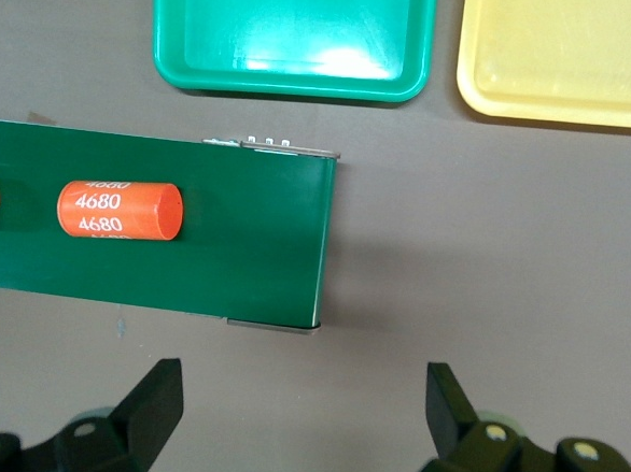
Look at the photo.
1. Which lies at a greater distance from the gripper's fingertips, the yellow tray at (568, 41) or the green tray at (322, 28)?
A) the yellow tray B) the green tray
A) the yellow tray
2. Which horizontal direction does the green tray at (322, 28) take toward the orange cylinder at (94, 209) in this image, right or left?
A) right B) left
B) left
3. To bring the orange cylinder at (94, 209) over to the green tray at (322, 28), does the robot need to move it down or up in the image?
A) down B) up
B) up
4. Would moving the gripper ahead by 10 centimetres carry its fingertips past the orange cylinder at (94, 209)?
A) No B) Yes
A) No
